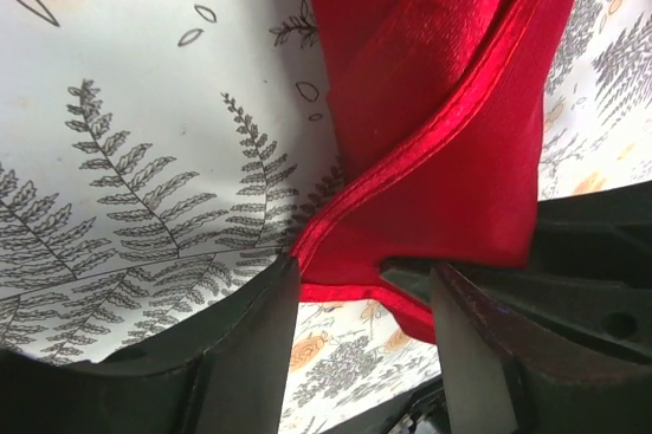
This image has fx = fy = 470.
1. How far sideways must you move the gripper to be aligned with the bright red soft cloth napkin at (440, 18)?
Approximately 0.015 m to the right.
